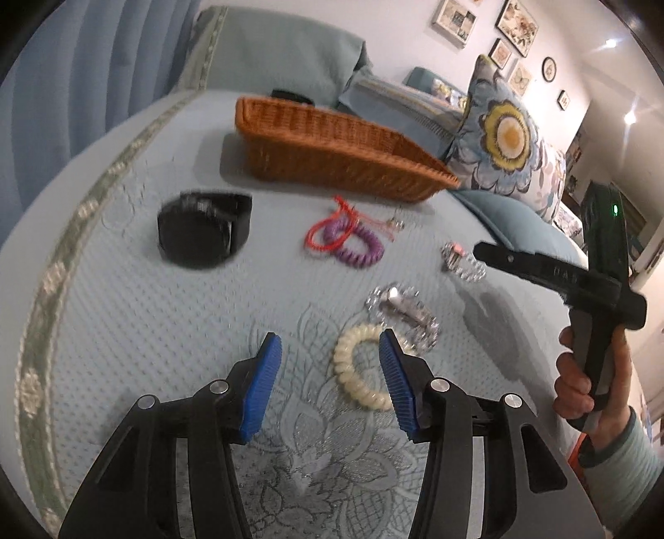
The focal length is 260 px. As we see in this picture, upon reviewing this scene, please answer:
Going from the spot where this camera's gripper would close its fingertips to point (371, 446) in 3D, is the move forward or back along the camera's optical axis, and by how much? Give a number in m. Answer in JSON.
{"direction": "back", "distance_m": 0.021}

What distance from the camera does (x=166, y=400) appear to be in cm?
9.1

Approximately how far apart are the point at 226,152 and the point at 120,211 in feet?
0.53

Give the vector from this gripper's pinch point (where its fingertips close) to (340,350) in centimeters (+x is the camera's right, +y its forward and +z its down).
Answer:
(0.5, 0.6, 0.7)

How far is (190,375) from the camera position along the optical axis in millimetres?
104

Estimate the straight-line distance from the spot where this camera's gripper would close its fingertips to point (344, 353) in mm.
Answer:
12

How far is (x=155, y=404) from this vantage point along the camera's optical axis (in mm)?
60

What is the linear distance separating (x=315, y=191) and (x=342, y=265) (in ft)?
0.36

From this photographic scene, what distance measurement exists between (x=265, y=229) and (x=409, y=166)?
171 millimetres

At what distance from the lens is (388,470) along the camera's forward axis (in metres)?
0.10

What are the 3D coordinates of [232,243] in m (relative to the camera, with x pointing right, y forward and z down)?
(-0.062, 0.149, -0.019)

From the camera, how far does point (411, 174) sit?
26.2 centimetres

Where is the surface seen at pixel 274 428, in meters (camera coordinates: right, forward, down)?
(-0.027, 0.102, 0.073)

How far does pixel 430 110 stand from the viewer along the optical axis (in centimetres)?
60.5

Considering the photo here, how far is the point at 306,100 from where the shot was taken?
2.944ft

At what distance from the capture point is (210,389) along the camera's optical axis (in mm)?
71

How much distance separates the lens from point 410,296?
0.20 meters

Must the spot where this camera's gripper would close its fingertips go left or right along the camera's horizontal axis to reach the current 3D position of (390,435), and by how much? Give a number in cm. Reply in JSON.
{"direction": "right", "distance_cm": 3.2}

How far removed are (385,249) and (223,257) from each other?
142 mm

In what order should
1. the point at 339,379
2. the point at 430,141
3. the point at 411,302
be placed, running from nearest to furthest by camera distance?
the point at 339,379 < the point at 411,302 < the point at 430,141

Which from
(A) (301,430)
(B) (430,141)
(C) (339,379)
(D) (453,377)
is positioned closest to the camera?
(A) (301,430)

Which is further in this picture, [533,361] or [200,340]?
[533,361]

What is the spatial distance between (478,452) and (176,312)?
0.681ft

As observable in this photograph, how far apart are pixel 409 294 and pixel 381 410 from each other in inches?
3.89

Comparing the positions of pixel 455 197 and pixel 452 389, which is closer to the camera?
pixel 452 389

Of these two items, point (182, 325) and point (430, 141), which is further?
point (430, 141)

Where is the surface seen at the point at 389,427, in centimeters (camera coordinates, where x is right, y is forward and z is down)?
(3.2, 12.0, 8.5)
